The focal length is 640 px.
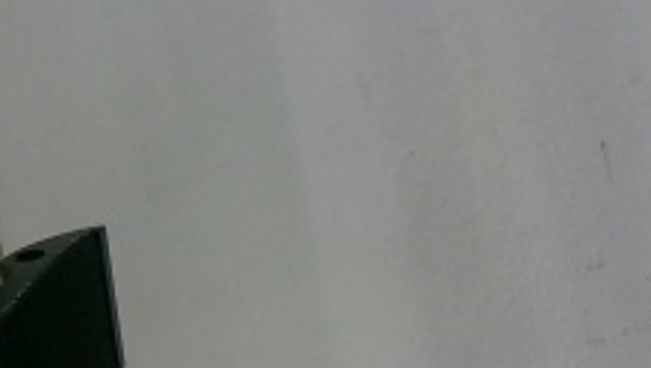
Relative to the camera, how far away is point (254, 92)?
0.826 ft

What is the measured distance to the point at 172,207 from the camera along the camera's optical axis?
0.253 meters

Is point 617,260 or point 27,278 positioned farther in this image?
point 617,260

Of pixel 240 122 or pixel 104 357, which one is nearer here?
pixel 104 357

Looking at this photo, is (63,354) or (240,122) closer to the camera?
(63,354)

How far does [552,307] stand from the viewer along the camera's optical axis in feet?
0.765

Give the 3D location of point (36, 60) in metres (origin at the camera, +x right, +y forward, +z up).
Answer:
(-0.116, 0.264, 0.050)

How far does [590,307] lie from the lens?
0.759 feet

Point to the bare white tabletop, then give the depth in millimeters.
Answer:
[434,151], 242 millimeters

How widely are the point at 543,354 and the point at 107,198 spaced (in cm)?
17.8

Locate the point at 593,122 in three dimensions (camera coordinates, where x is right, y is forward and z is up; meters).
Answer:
(0.100, 0.235, 0.023)

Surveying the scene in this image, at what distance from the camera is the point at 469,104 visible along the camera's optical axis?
0.791 feet

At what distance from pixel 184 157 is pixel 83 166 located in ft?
0.135

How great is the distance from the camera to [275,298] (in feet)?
0.807

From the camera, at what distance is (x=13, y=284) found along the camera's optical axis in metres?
0.078

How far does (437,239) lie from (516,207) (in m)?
0.032

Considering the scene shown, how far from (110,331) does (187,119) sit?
165 millimetres

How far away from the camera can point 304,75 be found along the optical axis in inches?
9.82
